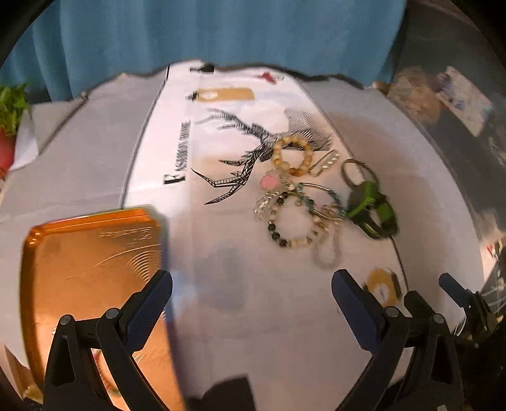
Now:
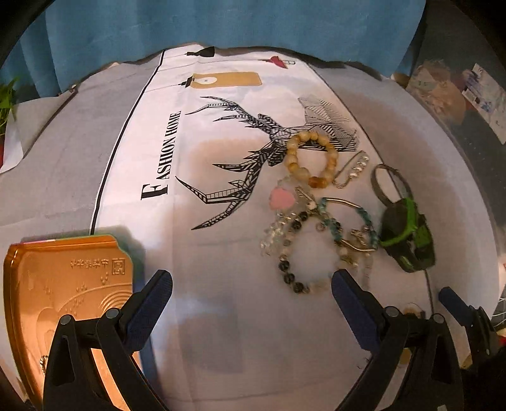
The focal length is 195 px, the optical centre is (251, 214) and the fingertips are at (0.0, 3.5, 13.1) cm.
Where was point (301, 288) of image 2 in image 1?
[284, 243]
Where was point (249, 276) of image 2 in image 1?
[246, 234]
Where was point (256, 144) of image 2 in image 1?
[250, 146]
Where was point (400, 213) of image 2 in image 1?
[361, 191]
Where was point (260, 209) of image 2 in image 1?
[253, 190]
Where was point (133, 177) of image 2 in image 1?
[155, 170]
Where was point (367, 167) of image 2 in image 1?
[338, 161]
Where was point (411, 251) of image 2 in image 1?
[373, 220]
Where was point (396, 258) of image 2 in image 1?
[361, 226]
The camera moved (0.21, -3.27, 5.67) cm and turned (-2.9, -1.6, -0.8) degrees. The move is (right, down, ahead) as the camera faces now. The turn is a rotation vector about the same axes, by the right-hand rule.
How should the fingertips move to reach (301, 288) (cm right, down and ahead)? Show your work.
In image 1: (284, 243)
Lens distortion: too large to triangulate
Depth by eye: about 12.7 cm
Right of the camera: about 3.5 cm
Down from the camera: about 5.2 cm
From the fingertips = (right, down, depth) - fingertips = (3.5, 5.2, 12.7) - (0.0, 3.5, 13.1) = (3.5, 1.7, -0.4) cm
If I closed now, would that point be between the fingertips? maybe
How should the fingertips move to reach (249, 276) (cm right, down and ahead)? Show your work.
In image 1: (246, 234)
Lens distortion: small
Corrected for the turn = (246, 234) rotated by (2.9, 1.6, 0.8) degrees = (251, 224)
Shift in y = 224 - 276 = -52 px
Pixels from centre = 224 - 214 = 10 px
Depth = (focal length * move down - pixels from centre * move ahead) / shift = (195 * (-3.27) - 10 * 5.67) / (-52) = (-637.65 - 56.7) / (-52) = -694.35 / (-52) = 13.4 cm
Right of the camera: about -0.2 cm
Down from the camera: about 4.4 cm
From the fingertips = (right, down, depth) - fingertips = (-0.2, 4.4, 13.4) - (0.0, 3.5, 13.1) = (-0.2, 0.9, 0.3) cm
If I closed now, would that point be between the fingertips? yes
